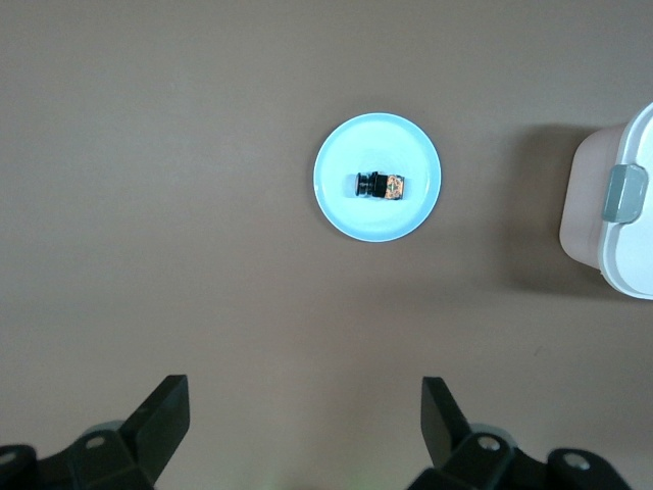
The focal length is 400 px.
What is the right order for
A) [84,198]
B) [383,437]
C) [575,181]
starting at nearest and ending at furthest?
[575,181]
[84,198]
[383,437]

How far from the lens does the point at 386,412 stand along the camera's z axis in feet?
2.143

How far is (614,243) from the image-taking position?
0.455 meters

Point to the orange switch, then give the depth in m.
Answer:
(381, 186), 0.567 m

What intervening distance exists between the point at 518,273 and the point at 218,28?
58.0cm

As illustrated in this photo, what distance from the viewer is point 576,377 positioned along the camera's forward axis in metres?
0.642

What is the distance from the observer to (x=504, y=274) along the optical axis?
61.8cm

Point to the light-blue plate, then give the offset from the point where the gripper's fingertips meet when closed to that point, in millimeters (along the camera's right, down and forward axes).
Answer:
[352, 208], offset (45, -123, 434)

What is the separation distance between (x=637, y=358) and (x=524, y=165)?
0.369 meters

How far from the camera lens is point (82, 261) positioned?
2.018 feet

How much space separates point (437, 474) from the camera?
0.086 m

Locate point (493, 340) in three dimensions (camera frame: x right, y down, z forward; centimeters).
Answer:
(26.3, 14.7, 63.4)

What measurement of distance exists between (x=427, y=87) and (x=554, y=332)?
434 millimetres

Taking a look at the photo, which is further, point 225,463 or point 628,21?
point 225,463

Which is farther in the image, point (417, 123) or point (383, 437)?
point (383, 437)

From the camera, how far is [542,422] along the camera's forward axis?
25.77 inches

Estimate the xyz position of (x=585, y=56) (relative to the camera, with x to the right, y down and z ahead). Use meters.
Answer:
(0.370, -0.279, 0.568)

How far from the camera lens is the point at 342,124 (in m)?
0.585

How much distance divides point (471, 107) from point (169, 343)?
59.3 cm
